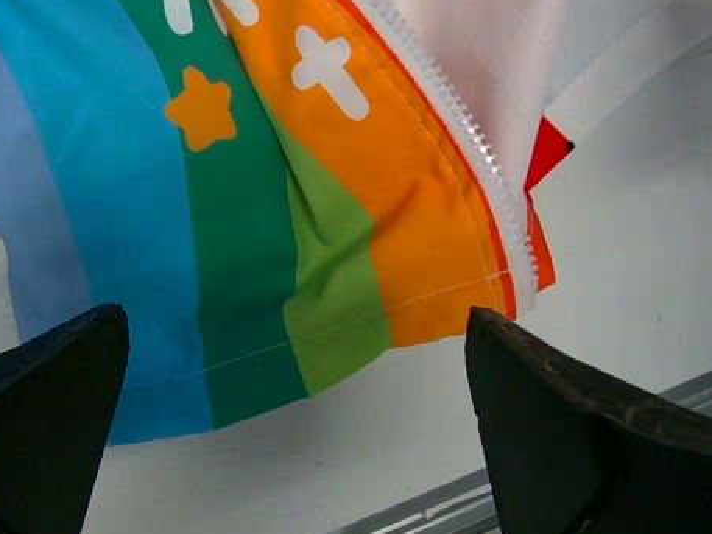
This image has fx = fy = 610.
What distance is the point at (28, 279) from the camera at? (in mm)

173 millimetres

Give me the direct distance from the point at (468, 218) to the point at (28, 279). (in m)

0.132 metres

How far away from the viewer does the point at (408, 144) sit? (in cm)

18.8 centimetres

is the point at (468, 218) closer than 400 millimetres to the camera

yes

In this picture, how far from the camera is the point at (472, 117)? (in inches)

7.4 inches

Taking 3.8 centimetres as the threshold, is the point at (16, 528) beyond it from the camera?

yes

